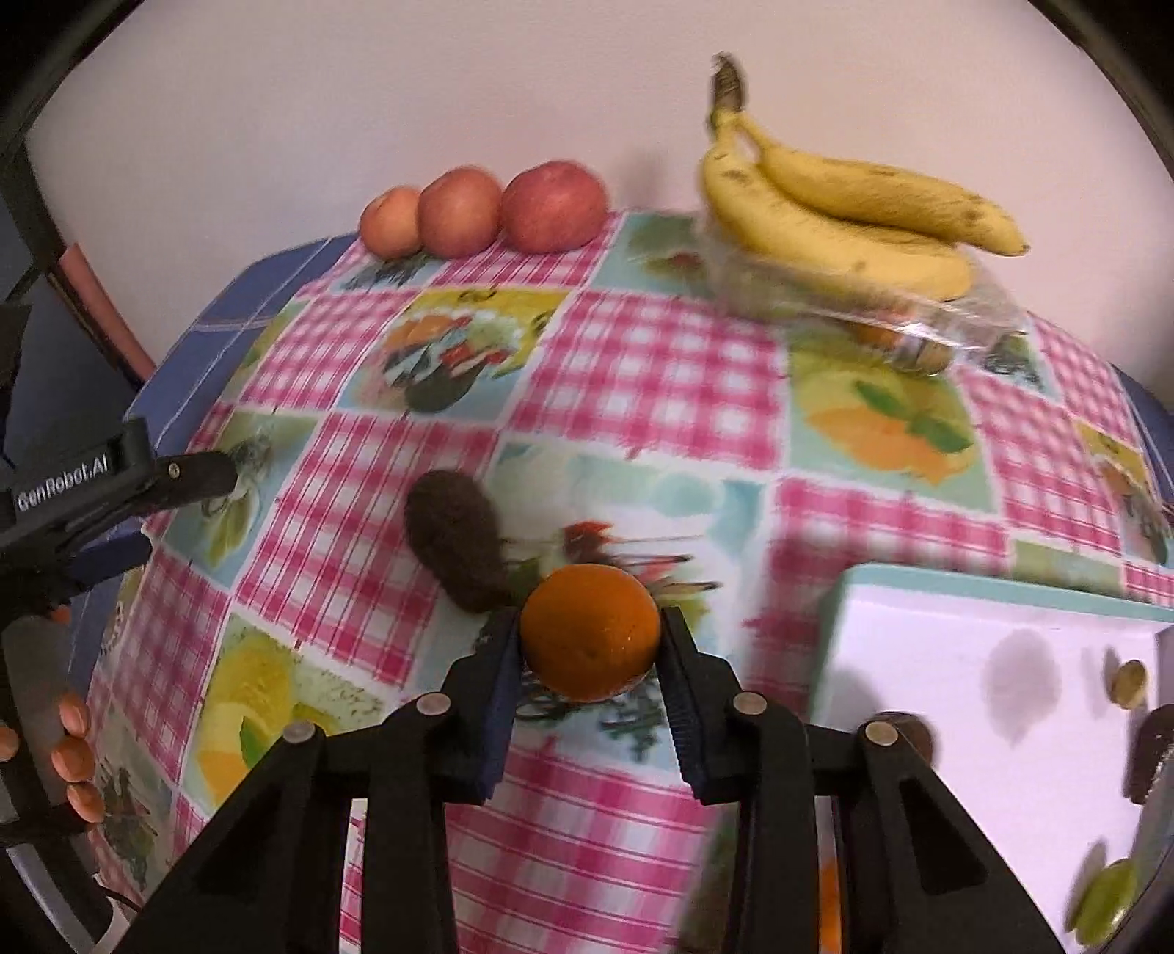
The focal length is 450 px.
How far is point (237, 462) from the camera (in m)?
0.24
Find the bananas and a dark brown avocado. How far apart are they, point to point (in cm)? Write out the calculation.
Bananas: at (844, 202), depth ≈ 17.1 cm
Dark brown avocado: at (459, 544), depth ≈ 15.6 cm
Difference in the image plane ≈ 25.4 cm
Depth difference = 17.1 - 15.6 = 1.5 cm
Total distance = √(difference in the image plane² + depth difference²) = √(25.4² + 1.5²) = 25.4 cm
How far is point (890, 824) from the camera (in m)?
0.04
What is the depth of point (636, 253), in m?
0.28
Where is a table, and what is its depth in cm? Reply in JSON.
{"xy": [646, 382], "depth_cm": 20.8}
